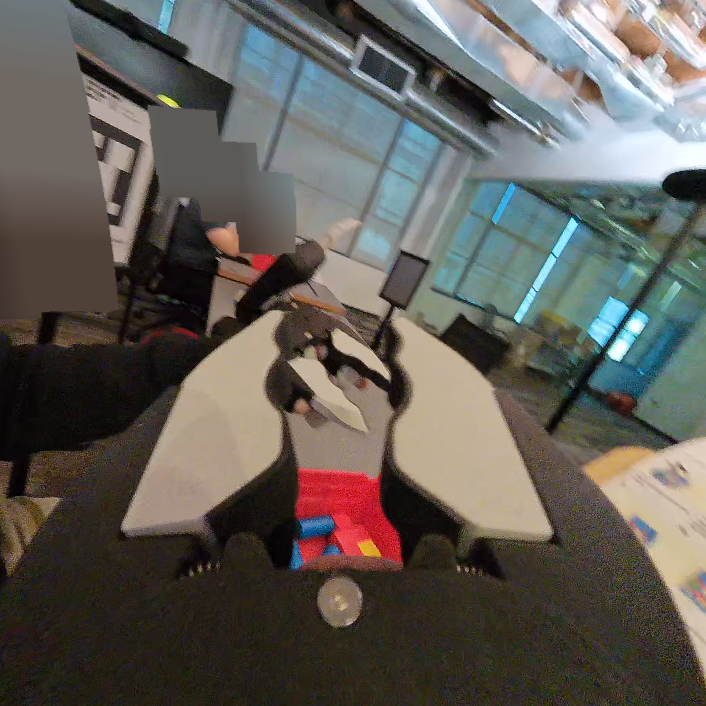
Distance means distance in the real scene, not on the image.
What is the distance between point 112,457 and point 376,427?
0.985 m

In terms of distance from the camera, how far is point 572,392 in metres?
1.967

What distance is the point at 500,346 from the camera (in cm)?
155.3

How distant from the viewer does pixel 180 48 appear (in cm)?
294.2

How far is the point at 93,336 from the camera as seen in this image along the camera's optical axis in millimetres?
2153

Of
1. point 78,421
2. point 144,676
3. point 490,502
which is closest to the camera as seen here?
point 144,676

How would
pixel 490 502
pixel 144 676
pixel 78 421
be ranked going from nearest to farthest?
1. pixel 144 676
2. pixel 490 502
3. pixel 78 421

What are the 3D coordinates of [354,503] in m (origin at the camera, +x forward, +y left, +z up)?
(0.629, 0.000, -0.255)

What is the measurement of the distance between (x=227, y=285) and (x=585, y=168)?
3.620 m

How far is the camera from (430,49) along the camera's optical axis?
3.059 m

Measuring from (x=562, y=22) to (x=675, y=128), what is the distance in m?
1.178

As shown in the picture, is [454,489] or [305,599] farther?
[454,489]

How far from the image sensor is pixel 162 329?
2450mm

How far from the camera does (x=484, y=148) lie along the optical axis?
4.709 metres

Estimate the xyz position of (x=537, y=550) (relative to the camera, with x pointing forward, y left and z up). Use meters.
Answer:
(0.062, -0.030, -0.032)

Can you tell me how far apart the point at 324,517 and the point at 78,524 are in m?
0.584

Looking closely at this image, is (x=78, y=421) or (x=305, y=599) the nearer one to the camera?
(x=305, y=599)

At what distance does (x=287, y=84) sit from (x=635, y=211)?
4.480 metres

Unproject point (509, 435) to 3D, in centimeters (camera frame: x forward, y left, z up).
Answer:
(8.1, -3.4, -1.8)

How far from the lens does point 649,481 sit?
23.23 inches

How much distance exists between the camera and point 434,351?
107 mm

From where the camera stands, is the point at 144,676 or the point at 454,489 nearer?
the point at 144,676
